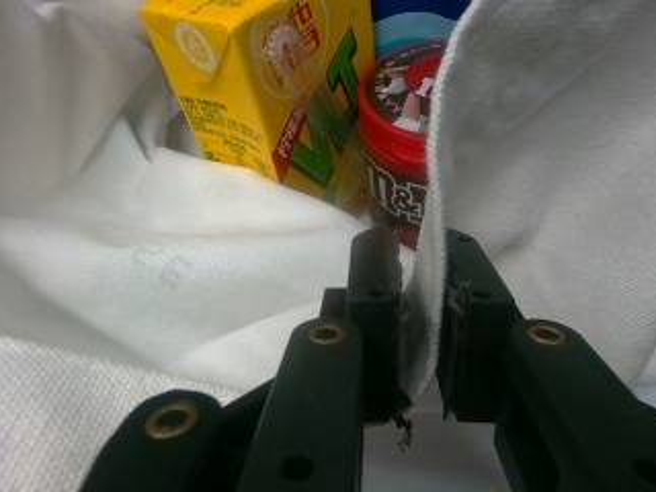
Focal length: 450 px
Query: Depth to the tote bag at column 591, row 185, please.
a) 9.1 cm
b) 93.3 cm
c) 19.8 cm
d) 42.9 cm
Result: a)
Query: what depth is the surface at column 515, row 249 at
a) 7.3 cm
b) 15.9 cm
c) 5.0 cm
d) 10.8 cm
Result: d)
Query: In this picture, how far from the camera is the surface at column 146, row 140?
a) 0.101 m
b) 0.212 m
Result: b)
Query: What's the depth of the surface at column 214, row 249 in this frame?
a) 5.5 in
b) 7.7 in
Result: a)
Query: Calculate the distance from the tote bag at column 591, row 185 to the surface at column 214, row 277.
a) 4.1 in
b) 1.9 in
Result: a)
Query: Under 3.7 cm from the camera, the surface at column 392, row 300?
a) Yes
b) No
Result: b)
